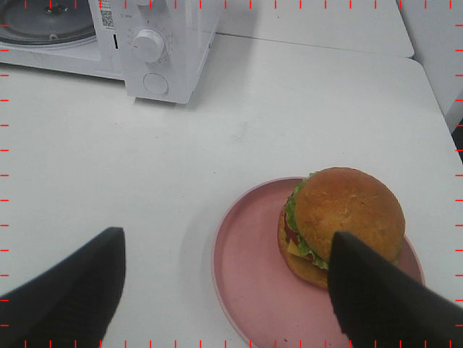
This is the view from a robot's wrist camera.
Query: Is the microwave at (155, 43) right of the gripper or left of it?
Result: Left
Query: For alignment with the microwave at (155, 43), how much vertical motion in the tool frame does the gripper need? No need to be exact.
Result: Up 47 mm
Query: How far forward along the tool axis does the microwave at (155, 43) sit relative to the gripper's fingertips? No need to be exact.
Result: 369 mm
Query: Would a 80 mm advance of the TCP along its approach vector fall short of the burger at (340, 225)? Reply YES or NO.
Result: YES
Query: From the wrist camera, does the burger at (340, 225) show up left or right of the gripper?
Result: Right
